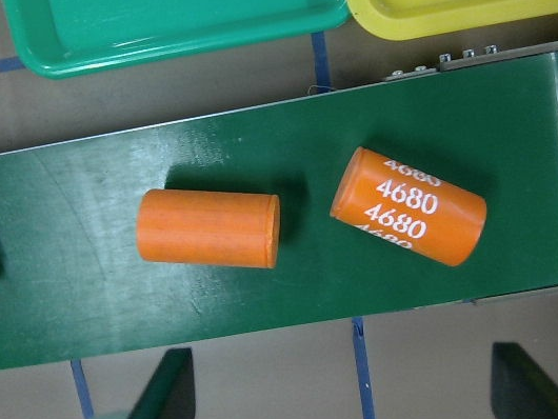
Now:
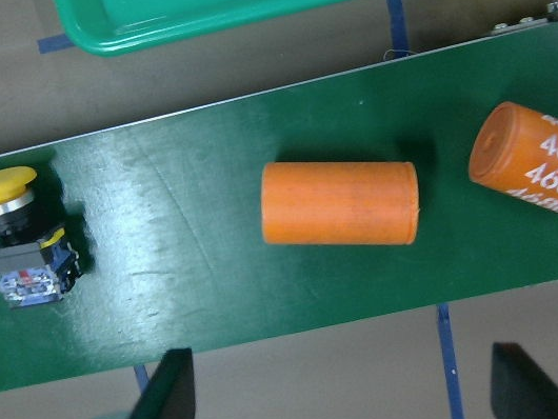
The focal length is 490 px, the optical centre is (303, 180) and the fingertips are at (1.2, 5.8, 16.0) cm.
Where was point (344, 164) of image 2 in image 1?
[216, 194]
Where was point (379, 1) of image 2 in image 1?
[305, 42]
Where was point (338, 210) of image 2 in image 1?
[202, 235]
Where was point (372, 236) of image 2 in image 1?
[234, 259]
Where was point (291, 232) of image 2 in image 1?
[161, 252]
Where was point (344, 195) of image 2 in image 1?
[209, 222]
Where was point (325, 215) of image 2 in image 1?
[191, 239]
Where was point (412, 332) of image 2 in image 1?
[327, 346]
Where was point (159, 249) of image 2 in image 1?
[61, 260]
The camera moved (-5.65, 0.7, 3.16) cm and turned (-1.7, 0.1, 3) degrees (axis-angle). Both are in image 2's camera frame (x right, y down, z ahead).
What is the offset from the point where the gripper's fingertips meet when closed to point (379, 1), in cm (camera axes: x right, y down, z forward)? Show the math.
Same point in image 1: (305, 42)
Lens distortion: small
With the camera's turn undone = (305, 42) rotated by (1.7, -0.1, -3) degrees = (296, 26)
Disparity in x = 296 - 379 = -83 px
Pixels from centre = 296 - 303 = -7 px
Depth = (focal length * move right - pixels from centre * move ahead) / disparity = (490 * (-5.65) - (-7) * 3.16) / (-83) = (-2768.5 - (-22.12)) / (-83) = -2746.38 / (-83) = 33.1 cm
Right of the camera = (x - centre x) * depth / focal length = (379 - 303) * 33.1 / 490 = 5.1 cm
Down from the camera = (y - centre y) * depth / focal length = (1 - 180) * 33.1 / 490 = -12.1 cm
Offset = (right, down, depth) - fingertips = (5.1, -12.1, 33.1) - (1.2, 5.8, 16.0) = (3.9, -17.9, 17.1) cm
Would closing now pinch that exact spot? no
